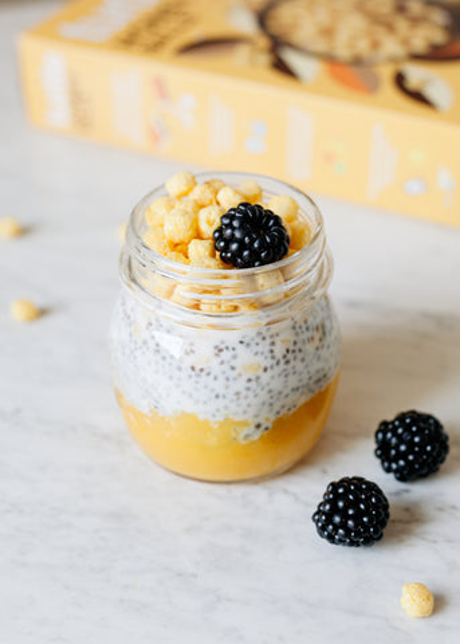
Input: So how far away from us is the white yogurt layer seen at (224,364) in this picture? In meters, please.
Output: 0.397 m.
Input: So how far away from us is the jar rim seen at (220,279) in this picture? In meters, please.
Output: 0.383 m.
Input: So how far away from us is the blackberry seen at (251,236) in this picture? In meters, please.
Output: 0.377 m.
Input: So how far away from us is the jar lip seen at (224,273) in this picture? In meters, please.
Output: 0.380 m.
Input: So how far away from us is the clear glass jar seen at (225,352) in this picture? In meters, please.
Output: 0.397 m.
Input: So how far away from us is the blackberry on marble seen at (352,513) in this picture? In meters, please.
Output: 0.400 m.
